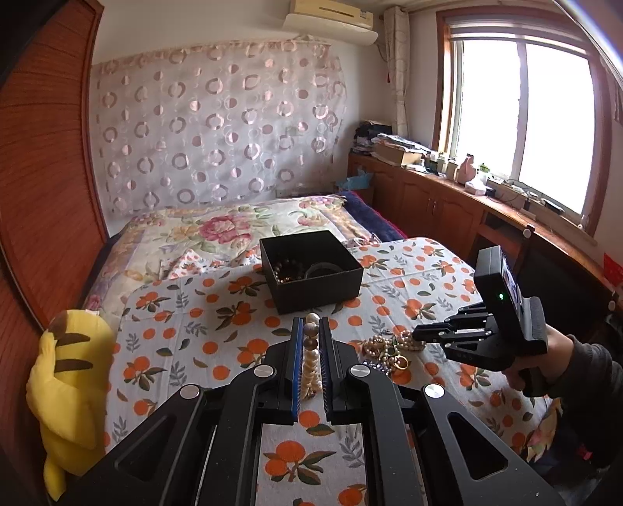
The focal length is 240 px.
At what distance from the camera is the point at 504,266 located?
179 mm

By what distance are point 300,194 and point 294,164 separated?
0.984 feet

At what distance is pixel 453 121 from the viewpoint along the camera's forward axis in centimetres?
153.8

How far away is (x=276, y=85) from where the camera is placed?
1619 millimetres

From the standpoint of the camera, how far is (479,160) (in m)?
1.297

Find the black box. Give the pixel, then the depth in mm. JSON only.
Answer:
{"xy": [311, 268], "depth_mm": 387}

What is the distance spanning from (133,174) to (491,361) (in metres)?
2.344

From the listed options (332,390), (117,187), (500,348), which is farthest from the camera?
(117,187)

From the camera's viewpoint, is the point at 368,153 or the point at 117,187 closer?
the point at 117,187

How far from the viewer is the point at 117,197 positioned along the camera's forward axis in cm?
154.2

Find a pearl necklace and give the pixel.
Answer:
(311,355)

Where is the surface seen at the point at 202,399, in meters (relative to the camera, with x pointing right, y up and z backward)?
(-0.036, -0.044, -0.064)

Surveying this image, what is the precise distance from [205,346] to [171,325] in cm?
7.0

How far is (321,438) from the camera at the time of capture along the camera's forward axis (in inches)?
7.47

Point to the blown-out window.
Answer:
(521, 121)

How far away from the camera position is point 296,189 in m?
2.230

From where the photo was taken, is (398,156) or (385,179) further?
(385,179)

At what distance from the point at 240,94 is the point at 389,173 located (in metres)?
1.420

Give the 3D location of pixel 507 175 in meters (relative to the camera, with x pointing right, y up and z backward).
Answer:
(1.473, 0.672, -1.250)

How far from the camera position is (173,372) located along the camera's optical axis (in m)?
0.234
